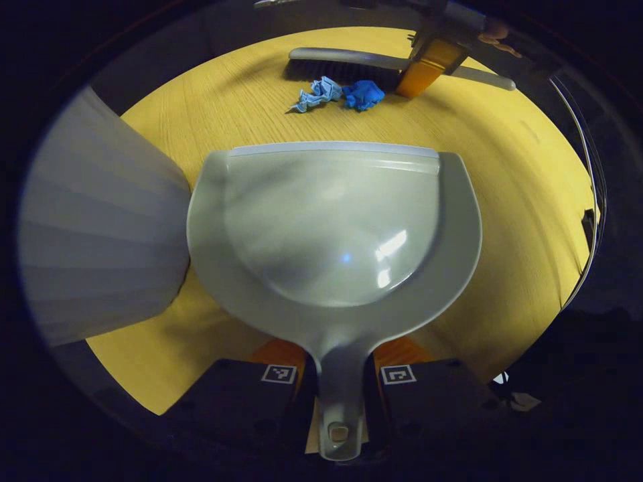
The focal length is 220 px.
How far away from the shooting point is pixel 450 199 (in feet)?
0.464

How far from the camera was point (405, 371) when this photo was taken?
0.069 metres

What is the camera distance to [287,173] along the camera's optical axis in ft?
0.498

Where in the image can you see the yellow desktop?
[512,174]

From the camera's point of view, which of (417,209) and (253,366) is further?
(417,209)

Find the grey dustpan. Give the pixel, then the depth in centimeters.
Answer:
[338, 227], 15.2 centimeters

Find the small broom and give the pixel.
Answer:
(378, 63)

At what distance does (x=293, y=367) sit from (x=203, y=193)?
138 mm

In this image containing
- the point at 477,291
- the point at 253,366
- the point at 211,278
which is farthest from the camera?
the point at 477,291

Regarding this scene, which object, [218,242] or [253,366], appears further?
[218,242]

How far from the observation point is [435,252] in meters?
0.143

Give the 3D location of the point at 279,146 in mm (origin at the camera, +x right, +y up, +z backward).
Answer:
(-33, 83, -149)

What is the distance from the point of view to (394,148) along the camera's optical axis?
0.144 meters

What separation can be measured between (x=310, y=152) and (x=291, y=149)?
0.015 m

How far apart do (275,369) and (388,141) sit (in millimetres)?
215

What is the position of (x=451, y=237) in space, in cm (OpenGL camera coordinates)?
(9.4, 0.3, -13.6)

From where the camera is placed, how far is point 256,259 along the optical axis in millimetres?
151

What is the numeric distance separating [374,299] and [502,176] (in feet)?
0.725

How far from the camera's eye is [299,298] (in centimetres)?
14.7

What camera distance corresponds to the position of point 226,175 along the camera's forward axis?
15.3cm

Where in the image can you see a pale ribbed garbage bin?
(104, 227)
